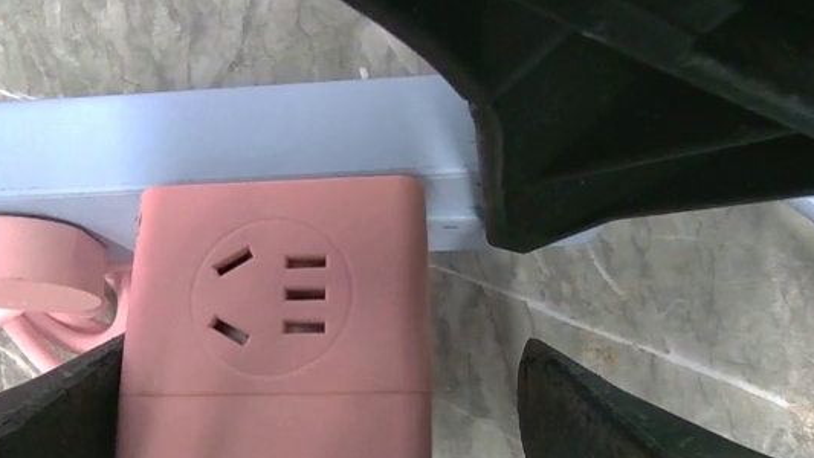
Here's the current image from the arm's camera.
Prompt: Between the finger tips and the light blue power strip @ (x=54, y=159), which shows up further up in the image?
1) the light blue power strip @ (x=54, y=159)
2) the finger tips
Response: 1)

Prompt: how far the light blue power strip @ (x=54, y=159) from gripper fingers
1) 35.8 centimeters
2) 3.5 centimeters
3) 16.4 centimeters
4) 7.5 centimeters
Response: 4)

